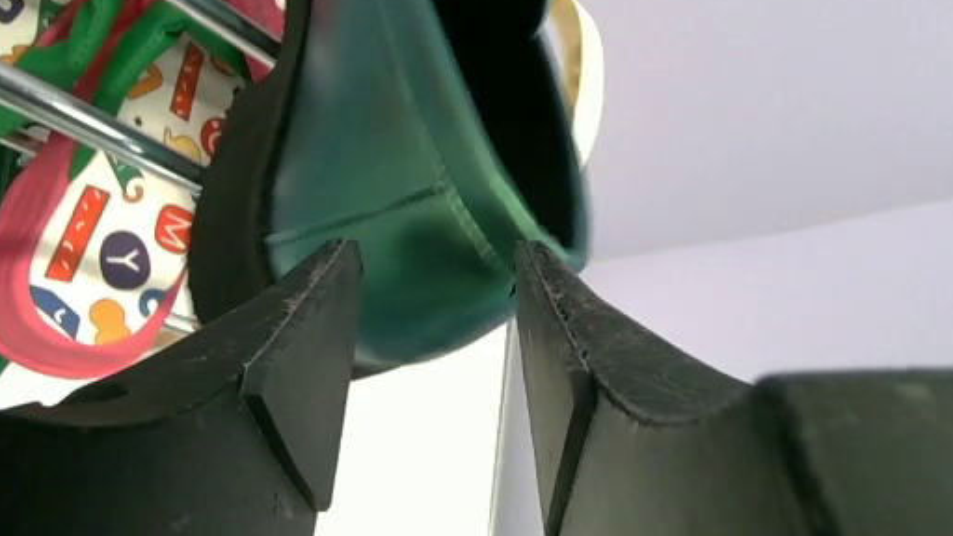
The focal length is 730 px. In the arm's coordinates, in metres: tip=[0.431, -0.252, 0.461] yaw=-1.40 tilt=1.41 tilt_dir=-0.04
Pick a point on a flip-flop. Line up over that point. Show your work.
Flip-flop: at (77, 272)
Spot straight below the gripper: (367, 272)
Error right in the image ≈ 0.022 m, after correcting for the viewing angle (in raw pixels, the point is left of the landing spot)
Error up in the image ≈ 0.040 m
Image right, in the arm's axes = (cos(yaw), sin(yaw)) = (cos(-1.40), sin(-1.40)) = (0.170, -0.985)
Image up, in the arm's axes = (-sin(yaw), cos(yaw)) = (0.985, 0.170)
Move = error right · image right + error up · image up = 0.022 · (0.170, -0.985) + 0.040 · (0.985, 0.170) = (0.043, -0.015) m
Goal = tip + move = (0.431, -0.252) + (0.043, -0.015) = (0.474, -0.267) m
Distance to move = √(0.043² + (-0.015)²) = 0.046 m
Lined up to begin with (within 0.02 m)? 0.046 ≥ 0.02, so no
